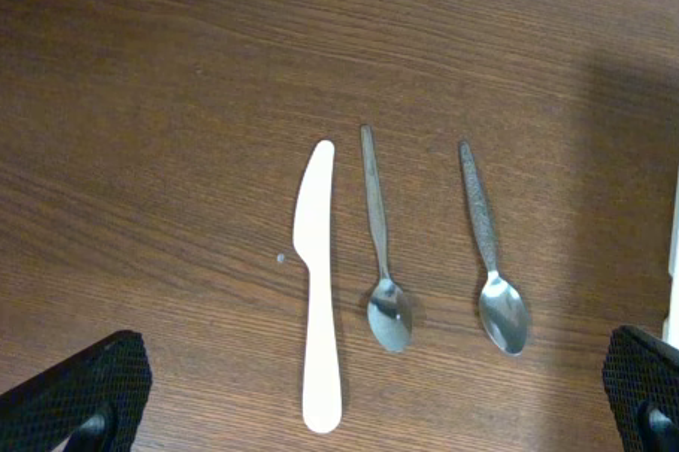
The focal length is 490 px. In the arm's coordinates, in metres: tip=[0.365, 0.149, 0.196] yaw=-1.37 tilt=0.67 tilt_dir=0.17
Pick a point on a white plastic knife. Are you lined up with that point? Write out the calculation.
White plastic knife: at (320, 287)
Where the gripper would land if it went straight down: (371, 311)
Error right in the picture ≈ -0.031 m
Error up in the picture ≈ 0.013 m
Picture right, in the arm's axes = (cos(yaw), sin(yaw)) = (cos(-1.37), sin(-1.37)) = (0.199, -0.980)
Picture up, in the arm's axes = (-sin(yaw), cos(yaw)) = (0.980, 0.199)
Move = error right * picture right + error up * picture up = -0.031 * (0.199, -0.980) + 0.013 * (0.980, 0.199) = (0.007, 0.033) m
Goal = tip + move = (0.365, 0.149) + (0.007, 0.033) = (0.372, 0.182) m
Length of the move = sqrt(0.007^2 + 0.033^2) = 0.034 m
Lined up (within 0.02 m)? 0.034 >= 0.02, so no
